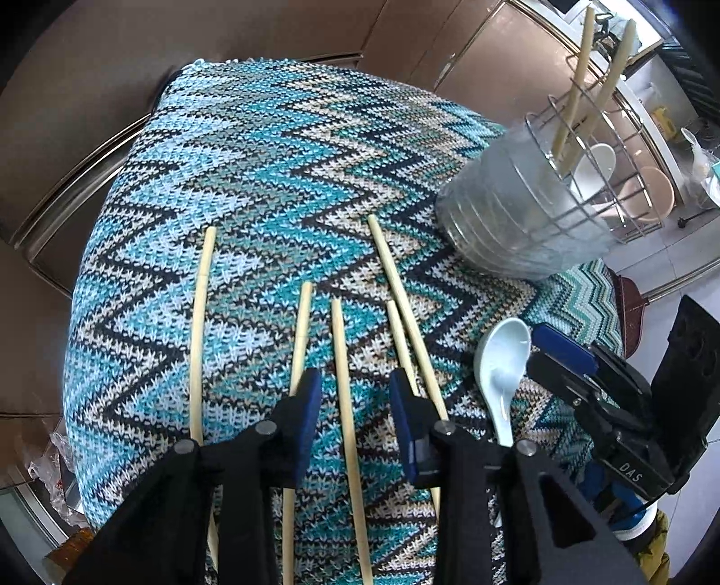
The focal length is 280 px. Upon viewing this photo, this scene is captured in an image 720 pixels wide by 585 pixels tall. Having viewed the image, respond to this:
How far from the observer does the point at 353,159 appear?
0.574ft

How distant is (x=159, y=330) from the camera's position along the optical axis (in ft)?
0.348

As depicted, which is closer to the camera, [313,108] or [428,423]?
[428,423]

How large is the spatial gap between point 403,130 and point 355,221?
0.119 meters

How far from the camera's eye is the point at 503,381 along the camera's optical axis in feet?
0.494

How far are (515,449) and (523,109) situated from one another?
1046 millimetres

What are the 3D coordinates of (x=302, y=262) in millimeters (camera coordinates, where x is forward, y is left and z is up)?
(141, 28, 21)

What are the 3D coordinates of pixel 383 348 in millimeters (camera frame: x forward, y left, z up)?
(143, -14, -24)

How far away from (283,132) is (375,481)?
0.735ft

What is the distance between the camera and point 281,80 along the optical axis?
18.2cm

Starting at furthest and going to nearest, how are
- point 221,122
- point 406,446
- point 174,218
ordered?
point 221,122 > point 174,218 > point 406,446

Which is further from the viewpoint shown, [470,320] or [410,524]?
[470,320]

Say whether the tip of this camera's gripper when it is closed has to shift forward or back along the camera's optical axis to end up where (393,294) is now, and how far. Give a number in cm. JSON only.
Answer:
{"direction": "forward", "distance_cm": 2.3}

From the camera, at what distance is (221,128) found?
5.88 inches

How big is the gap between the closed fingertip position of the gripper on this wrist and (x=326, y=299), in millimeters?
41

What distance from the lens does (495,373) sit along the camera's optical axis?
0.483 feet

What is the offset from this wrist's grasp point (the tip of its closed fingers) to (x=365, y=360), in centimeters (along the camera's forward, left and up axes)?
(0.7, -0.5, 0.6)

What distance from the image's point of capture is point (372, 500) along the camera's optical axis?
0.115 m

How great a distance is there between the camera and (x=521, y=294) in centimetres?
19.4

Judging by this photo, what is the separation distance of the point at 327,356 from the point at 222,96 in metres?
0.216

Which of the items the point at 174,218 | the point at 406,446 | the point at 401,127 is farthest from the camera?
the point at 401,127

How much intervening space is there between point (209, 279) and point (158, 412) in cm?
7.0

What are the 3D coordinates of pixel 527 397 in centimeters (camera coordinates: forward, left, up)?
(16.8, -12.7, -6.9)

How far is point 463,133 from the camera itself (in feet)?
0.783

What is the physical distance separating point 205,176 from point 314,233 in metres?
0.078

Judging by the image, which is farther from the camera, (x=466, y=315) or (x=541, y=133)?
(x=466, y=315)

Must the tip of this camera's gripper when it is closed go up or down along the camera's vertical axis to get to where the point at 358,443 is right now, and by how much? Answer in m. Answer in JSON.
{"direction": "down", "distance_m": 0.034}
